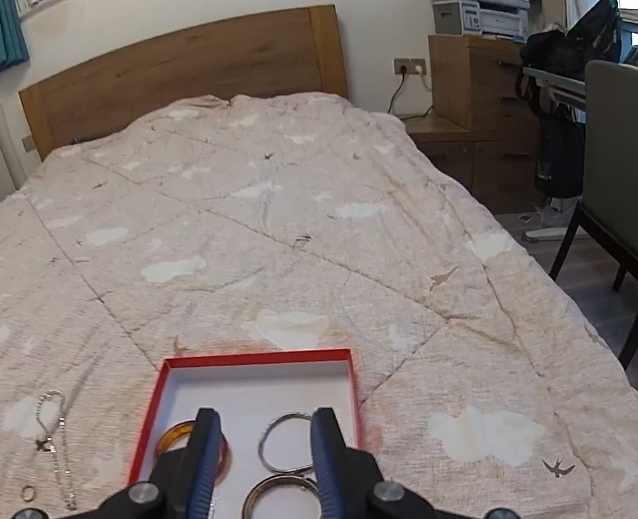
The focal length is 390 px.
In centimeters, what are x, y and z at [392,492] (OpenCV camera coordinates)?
(1.7, 4.9, 7.3)

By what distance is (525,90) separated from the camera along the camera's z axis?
1308 mm

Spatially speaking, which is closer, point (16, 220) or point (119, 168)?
point (16, 220)

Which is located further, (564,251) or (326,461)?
(564,251)

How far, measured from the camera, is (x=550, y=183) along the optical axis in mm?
1412

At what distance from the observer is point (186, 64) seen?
153.2cm

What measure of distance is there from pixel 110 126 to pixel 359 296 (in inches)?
65.03

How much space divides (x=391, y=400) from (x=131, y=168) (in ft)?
3.59

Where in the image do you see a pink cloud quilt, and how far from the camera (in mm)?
(271,220), 737 mm

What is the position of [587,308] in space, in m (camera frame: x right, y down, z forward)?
(1.084, 0.144, 1.281)

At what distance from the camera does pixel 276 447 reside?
335 millimetres

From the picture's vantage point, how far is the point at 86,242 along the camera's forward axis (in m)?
0.75

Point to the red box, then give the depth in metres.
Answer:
[259, 357], 0.392 metres

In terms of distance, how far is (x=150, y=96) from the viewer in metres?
1.57

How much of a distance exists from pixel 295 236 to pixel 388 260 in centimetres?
18.0

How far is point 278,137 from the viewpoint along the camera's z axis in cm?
114.5

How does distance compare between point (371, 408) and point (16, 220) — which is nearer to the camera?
point (371, 408)

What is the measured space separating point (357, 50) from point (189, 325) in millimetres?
1641

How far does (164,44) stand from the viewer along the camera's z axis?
1468 millimetres
